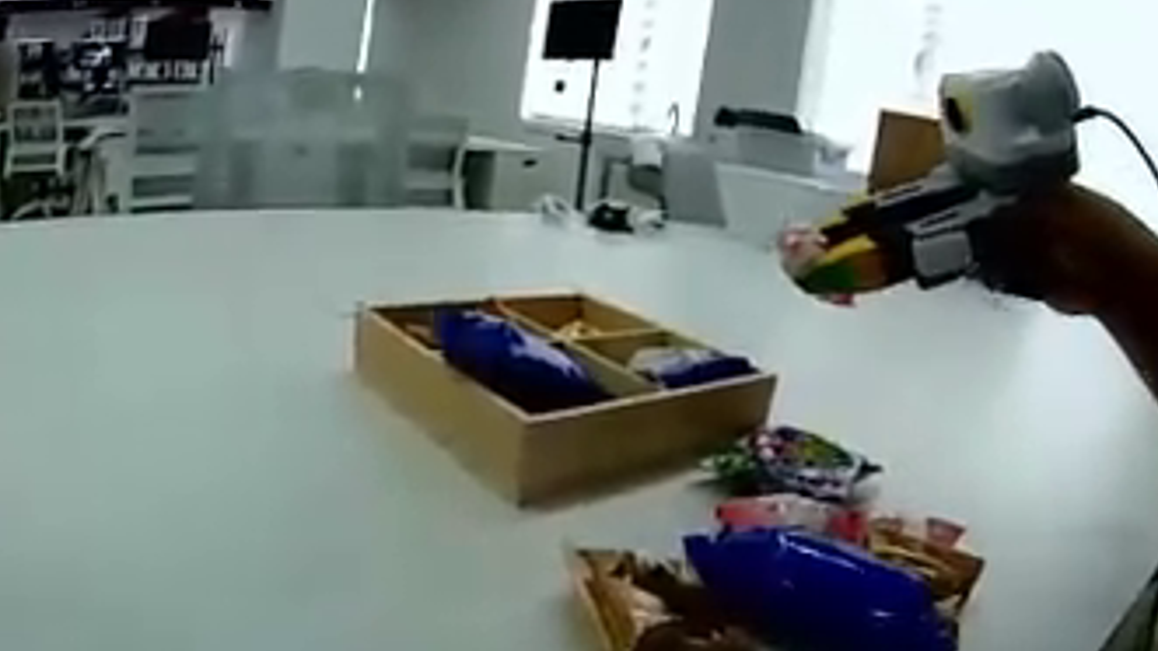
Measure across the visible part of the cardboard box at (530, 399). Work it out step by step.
True size ≈ 24.2 cm
Edges: (390, 399), (771, 399)
Apparent size = 771 − 390 = 381 px
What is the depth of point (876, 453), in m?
0.486
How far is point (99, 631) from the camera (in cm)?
21.9
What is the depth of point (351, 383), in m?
0.475
